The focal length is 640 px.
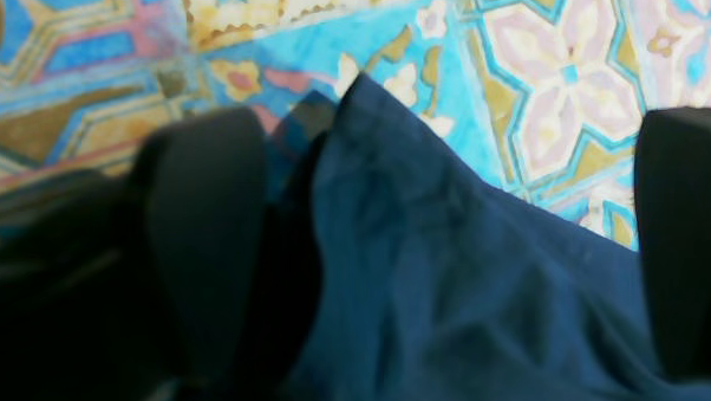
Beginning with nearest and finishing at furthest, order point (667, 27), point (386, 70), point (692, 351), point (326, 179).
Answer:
point (692, 351) < point (326, 179) < point (386, 70) < point (667, 27)

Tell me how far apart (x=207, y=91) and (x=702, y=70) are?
0.21 metres

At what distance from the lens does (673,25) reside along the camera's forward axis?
26.4 cm

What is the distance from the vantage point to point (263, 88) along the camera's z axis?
0.20 m

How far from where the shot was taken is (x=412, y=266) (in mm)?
181

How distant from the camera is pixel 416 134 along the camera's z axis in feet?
0.60

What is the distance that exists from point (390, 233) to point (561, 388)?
0.241 feet

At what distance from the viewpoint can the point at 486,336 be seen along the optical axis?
18.5cm

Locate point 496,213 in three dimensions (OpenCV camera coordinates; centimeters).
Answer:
(4.2, 0.4, 18.7)

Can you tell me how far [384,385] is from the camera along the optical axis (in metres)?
0.17

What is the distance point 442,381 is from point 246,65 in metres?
0.11

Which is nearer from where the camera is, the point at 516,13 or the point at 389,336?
the point at 389,336

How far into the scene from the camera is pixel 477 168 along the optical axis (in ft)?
0.74

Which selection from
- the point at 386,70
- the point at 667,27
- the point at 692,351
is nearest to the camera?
the point at 692,351

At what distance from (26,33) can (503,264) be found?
0.468 ft

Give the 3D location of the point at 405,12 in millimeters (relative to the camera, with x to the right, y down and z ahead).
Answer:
(18, -65, 221)

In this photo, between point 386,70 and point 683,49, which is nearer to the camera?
point 386,70

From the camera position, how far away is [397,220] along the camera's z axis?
0.591 ft

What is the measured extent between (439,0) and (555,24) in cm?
5.1

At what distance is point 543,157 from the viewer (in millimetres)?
237

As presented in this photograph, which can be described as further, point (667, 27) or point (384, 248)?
point (667, 27)

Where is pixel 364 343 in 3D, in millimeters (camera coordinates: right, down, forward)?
(3, 38, 172)

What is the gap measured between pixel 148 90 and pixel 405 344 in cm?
10.1
